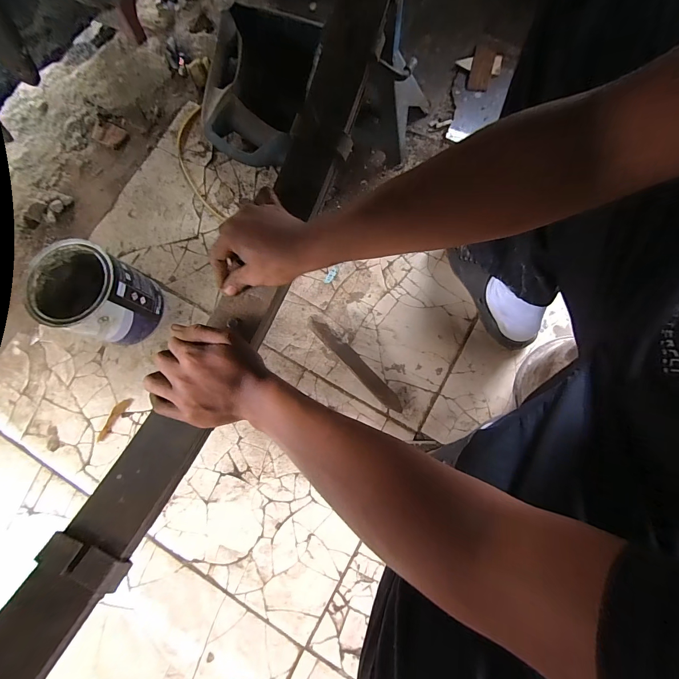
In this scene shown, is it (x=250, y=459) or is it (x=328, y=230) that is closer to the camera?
(x=328, y=230)

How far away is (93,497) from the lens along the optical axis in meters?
0.319

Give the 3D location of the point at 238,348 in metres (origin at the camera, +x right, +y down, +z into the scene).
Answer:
(-0.111, 0.010, 0.360)

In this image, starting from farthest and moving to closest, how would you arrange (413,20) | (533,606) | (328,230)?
(413,20) → (328,230) → (533,606)

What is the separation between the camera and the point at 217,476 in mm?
605

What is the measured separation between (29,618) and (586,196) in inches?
21.88

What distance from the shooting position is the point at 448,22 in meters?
0.795

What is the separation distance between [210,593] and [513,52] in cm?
126.3

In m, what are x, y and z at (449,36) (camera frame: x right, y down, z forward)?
(0.261, -0.718, 0.781)

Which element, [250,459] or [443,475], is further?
[250,459]

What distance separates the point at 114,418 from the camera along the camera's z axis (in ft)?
2.025

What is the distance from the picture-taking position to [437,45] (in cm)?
77.4

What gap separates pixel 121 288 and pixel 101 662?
60.5 centimetres

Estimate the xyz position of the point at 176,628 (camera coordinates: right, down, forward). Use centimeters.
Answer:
(-26.9, 47.6, 54.4)

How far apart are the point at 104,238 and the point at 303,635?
2.736ft

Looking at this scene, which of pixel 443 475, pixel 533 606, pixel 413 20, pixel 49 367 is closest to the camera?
pixel 533 606

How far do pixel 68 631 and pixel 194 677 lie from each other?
0.399 m

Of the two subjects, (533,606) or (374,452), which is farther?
(374,452)

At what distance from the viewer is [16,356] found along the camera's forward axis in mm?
641

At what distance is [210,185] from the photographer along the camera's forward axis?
28.14 inches

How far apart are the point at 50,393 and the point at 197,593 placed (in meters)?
0.453

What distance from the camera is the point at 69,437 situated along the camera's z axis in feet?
2.011

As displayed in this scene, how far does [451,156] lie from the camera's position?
275 millimetres
